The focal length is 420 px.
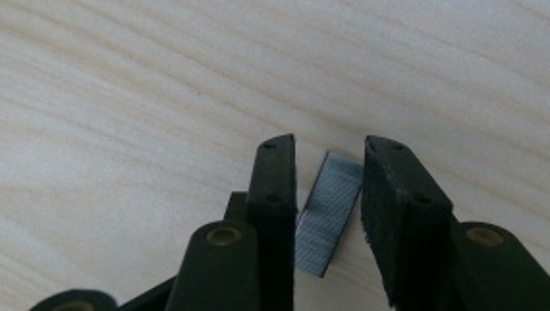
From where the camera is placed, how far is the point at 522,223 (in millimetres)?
120

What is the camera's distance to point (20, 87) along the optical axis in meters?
0.14

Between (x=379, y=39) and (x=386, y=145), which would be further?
(x=379, y=39)

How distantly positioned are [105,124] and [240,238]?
81 millimetres

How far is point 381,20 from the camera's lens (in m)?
0.12

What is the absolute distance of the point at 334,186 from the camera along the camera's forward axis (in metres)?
0.10

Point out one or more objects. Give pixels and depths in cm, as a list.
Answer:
- grey staple strip (327, 215): 10.3 cm

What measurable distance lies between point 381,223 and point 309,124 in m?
0.05

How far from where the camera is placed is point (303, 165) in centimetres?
12.4

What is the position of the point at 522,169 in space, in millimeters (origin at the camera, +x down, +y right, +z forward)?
(4, 72, 118)

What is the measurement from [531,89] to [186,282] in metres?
0.11

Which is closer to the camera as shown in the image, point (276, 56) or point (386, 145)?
point (386, 145)

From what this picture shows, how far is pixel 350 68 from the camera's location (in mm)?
122

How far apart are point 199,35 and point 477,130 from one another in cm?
8.7

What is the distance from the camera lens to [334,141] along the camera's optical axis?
0.407 ft

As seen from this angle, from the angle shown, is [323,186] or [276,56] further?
[276,56]

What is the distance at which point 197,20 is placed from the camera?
0.13 m

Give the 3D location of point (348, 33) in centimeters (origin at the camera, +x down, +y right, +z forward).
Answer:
(-3.6, 2.2, 12.1)
